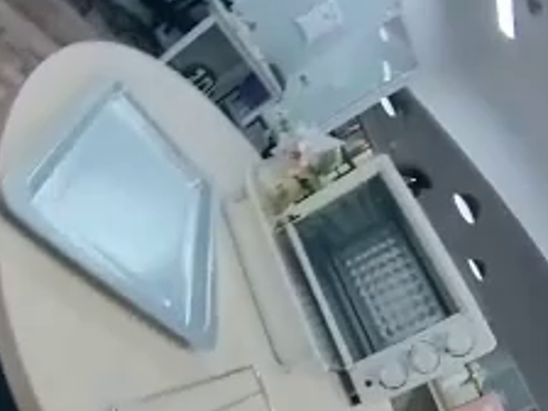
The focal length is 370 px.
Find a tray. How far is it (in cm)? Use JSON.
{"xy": [118, 206], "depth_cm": 33.2}
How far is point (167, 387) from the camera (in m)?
0.274
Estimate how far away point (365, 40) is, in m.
3.931
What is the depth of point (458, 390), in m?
2.571
